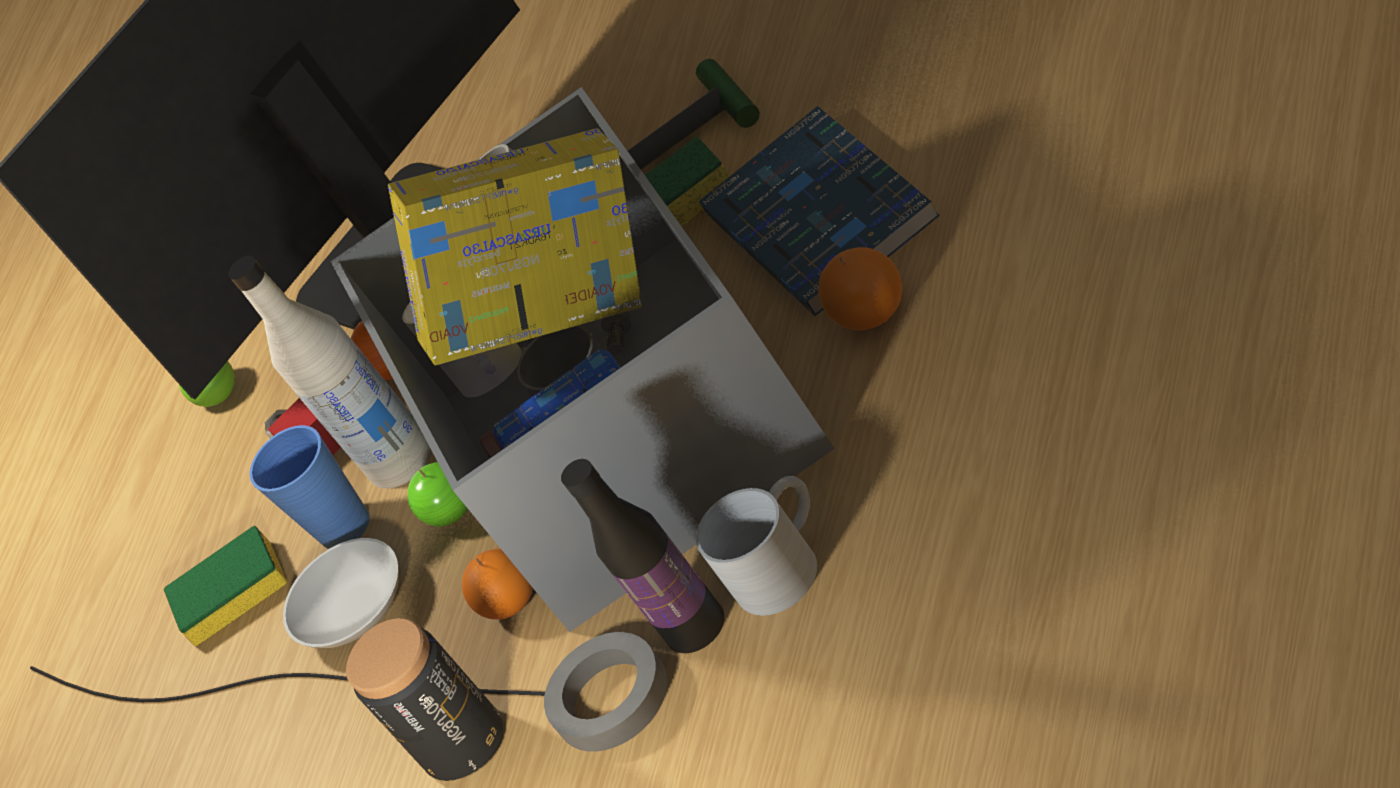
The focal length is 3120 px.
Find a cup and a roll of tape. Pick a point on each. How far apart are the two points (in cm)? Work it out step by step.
Cup: at (309, 486), depth ≈ 305.2 cm
Roll of tape: at (626, 712), depth ≈ 276.7 cm
Difference across the image ≈ 37.1 cm
Depth difference = 305.2 - 276.7 = 28.5 cm
Straight-line distance = √(difference across the image² + depth difference²) = √(37.1² + 28.5²) = 46.8 cm
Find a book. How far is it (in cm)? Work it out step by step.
Pixel: (816, 204)
Edges: (755, 259), (880, 159)
Size in the image = √((880 - 755)² + (259 - 159)²) = 160 px
Actual size ≈ 16.0 cm
Depth = focal length · actual size / size in the image = 3120 · 16.0 / 160 = 312.0 cm
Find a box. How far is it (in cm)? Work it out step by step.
Pixel: (516, 245)
Edges: (406, 275), (628, 216)
Size in the image = √((628 - 406)² + (275 - 216)²) = 230 px
Actual size ≈ 21.5 cm
Depth = focal length · actual size / size in the image = 3120 · 21.5 / 230 = 291.7 cm
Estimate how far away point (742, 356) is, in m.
2.80
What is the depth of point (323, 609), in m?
3.07
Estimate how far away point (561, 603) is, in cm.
287.7
